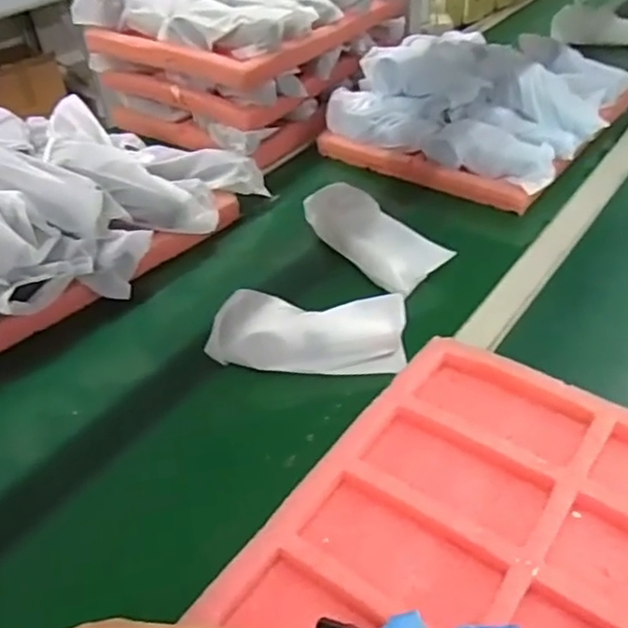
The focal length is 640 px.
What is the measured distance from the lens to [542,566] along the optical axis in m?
0.428

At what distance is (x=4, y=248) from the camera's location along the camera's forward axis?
638 millimetres

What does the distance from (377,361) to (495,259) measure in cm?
35.2

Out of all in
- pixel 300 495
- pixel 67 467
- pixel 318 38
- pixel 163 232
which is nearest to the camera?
pixel 300 495

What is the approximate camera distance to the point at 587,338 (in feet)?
3.493

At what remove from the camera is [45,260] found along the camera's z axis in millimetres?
686

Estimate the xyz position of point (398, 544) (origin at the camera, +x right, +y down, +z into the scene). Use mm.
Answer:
(64, 173, 470)

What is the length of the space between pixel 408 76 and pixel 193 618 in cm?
80.9

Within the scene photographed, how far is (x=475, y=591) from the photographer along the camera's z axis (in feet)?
1.418

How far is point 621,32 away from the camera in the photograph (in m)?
1.282

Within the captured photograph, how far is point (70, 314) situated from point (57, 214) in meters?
0.114

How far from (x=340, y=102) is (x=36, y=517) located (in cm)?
71.8

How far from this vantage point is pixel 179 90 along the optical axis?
3.189ft

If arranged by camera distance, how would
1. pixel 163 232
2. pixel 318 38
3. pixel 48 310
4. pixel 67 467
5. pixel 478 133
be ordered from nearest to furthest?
1. pixel 67 467
2. pixel 48 310
3. pixel 163 232
4. pixel 478 133
5. pixel 318 38

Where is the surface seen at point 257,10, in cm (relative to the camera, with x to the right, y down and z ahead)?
(-7.9, -42.0, 89.6)

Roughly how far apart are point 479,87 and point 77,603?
828mm

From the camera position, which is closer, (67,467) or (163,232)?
(67,467)

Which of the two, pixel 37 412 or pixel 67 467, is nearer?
pixel 67 467

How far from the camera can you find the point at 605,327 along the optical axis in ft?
3.429

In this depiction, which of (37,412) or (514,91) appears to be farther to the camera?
(514,91)

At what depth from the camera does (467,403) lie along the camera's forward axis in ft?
1.901

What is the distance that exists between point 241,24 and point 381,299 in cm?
49.2

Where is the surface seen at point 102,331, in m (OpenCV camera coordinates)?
(-0.250, 0.021, 0.748)
